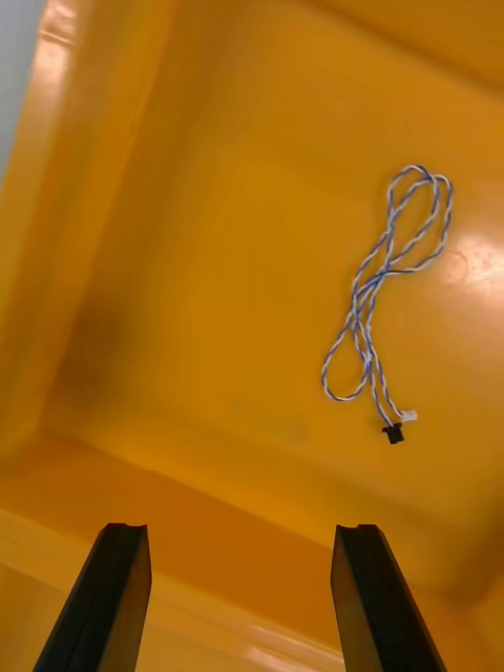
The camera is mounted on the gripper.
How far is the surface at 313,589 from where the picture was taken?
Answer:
~9.1 inches
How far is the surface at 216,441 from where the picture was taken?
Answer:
~9.9 inches
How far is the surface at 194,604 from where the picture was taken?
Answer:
~8.0 inches
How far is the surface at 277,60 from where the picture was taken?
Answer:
~7.8 inches
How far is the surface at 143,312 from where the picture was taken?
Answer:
~9.2 inches
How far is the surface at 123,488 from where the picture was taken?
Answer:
~9.5 inches
